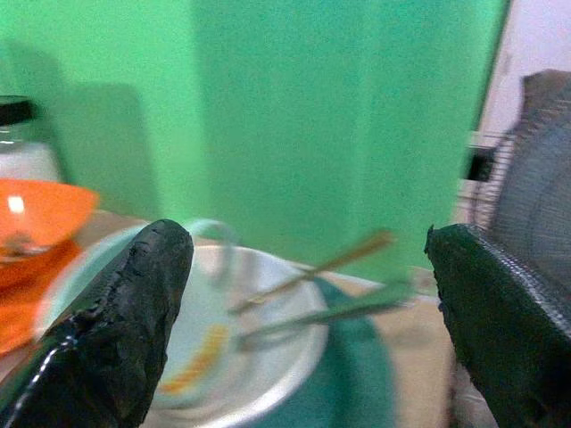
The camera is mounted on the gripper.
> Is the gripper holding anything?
No, nothing is held between its two dark fingers.
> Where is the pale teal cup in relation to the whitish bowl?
In the bowl
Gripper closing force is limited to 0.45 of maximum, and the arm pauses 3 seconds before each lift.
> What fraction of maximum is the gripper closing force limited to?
0.45 of maximum
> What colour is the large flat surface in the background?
Bright green
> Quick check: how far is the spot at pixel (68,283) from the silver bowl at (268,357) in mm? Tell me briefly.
Close to 118 mm.
